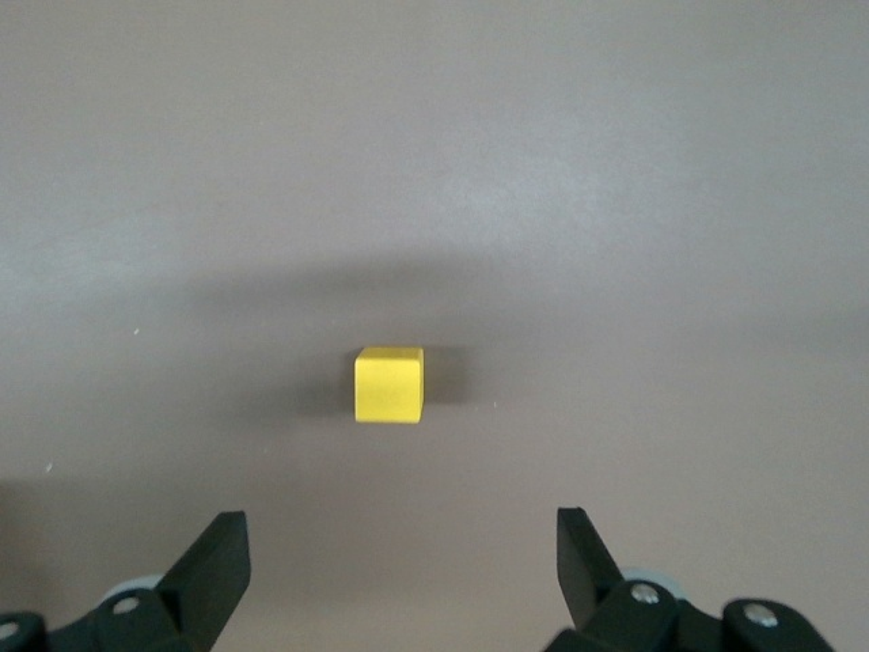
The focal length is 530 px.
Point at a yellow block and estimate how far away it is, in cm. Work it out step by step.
Location: (387, 370)
Opposite edges: (389, 348), (389, 421)
Size in the image = 421 - 348 = 73 px
Real size ~ 5.7 cm
Distance = focal length * real size / size in the image = 530 * 5.7 / 73 = 41.4 cm
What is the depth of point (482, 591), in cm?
47.8
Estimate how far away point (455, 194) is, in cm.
42.1
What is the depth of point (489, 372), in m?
0.45
